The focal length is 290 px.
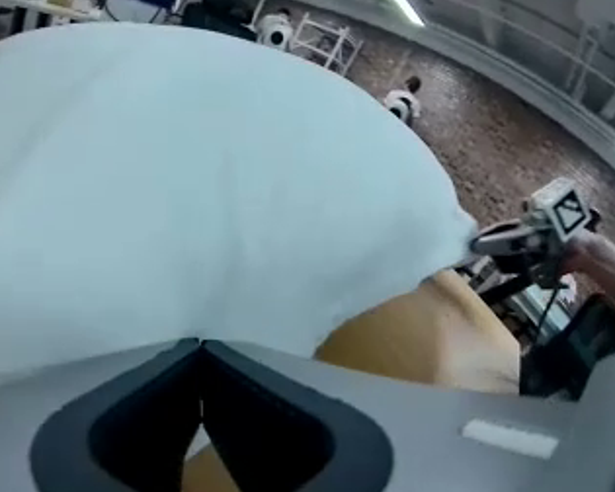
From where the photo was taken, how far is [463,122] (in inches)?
170.98

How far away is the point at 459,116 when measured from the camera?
14.282ft

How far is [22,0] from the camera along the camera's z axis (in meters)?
0.653

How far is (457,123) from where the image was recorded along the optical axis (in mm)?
4385

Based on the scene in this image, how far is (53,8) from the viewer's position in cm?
78.5

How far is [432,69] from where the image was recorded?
439.6cm

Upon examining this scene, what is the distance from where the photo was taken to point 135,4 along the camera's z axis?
93.9 cm

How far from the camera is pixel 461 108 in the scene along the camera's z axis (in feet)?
14.177
